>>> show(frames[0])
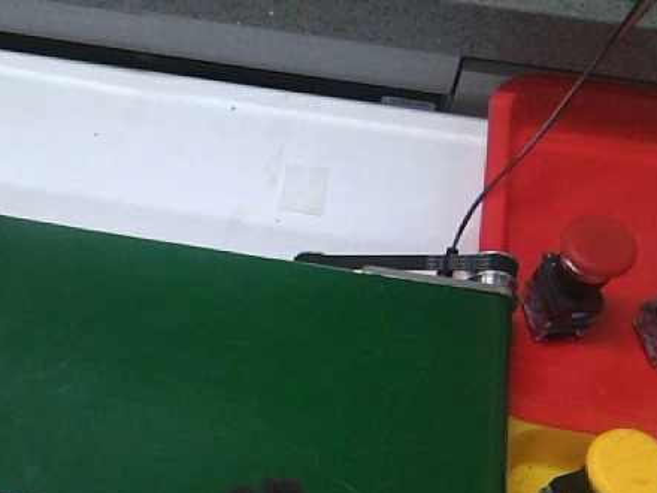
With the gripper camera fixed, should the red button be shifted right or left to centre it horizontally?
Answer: left
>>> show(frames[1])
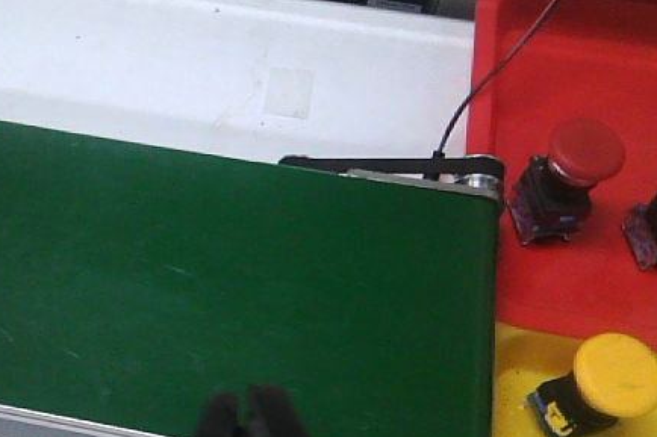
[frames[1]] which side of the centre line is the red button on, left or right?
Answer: right
